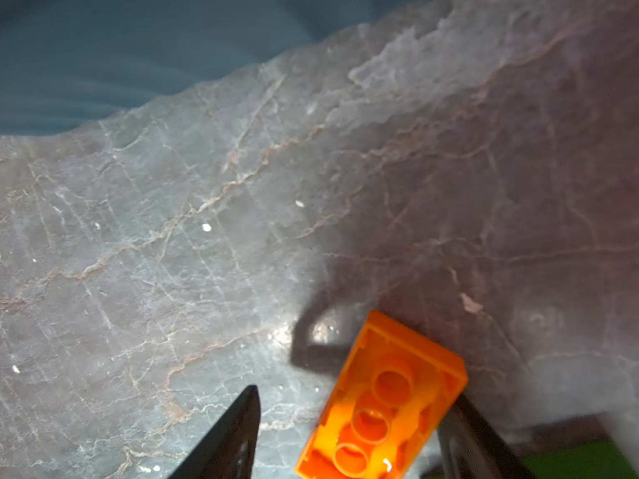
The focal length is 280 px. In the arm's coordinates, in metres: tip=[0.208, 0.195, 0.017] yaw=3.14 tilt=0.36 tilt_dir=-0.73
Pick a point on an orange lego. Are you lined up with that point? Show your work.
Orange lego: at (401, 381)
Where the gripper would land: (346, 405)
Offset right in the image ≈ 0.018 m
Offset up in the image ≈ 0.015 m
Image right, in the arm's axes = (cos(yaw), sin(yaw)) = (cos(3.14), sin(3.14)) = (-1.000, 0.002)
Image up, in the arm's axes = (-sin(yaw), cos(yaw)) = (-0.002, -1.000)
Move = offset right * image right + offset up * image up = 0.018 * (-1.000, 0.002) + 0.015 * (-0.002, -1.000) = (-0.018, -0.015) m
Target = tip + move = (0.208, 0.195) + (-0.018, -0.015) = (0.190, 0.180) m
Distance to move = sqrt((-0.018)^2 + (-0.015)^2) = 0.023 m
Lined up (within 0.02 m)? 0.023 >= 0.02, so no
